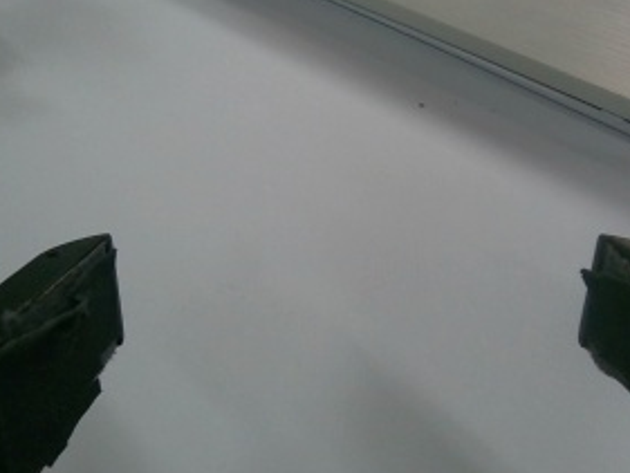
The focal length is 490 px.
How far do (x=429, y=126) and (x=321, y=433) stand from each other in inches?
5.55

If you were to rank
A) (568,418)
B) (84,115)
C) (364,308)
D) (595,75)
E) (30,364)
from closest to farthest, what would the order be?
(30,364) < (568,418) < (364,308) < (595,75) < (84,115)

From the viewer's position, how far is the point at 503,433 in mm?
146

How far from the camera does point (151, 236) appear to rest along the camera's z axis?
19.6 cm

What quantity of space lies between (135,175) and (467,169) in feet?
0.475

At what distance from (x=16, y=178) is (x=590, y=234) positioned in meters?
0.244

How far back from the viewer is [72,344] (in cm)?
7.3

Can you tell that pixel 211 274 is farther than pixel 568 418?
Yes

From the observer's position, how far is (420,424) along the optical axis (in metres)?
0.148

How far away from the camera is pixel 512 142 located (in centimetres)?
21.3

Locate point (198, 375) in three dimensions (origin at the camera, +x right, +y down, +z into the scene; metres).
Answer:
(-0.039, 0.046, 0.162)

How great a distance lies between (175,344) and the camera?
169 mm

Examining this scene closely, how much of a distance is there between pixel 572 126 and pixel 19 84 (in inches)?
11.18

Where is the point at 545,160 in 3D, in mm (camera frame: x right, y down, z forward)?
(97, -32, 206)

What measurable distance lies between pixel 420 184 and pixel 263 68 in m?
0.112

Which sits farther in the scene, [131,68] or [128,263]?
[131,68]

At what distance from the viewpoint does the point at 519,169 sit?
8.01 inches

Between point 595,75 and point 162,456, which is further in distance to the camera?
point 595,75

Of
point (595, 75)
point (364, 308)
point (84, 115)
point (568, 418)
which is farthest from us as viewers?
point (84, 115)

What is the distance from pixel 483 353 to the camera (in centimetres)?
16.0

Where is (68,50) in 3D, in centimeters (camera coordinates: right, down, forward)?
(-14.5, -10.9, 27.9)

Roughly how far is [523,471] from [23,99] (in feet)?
0.921

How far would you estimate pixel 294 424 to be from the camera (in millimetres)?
151
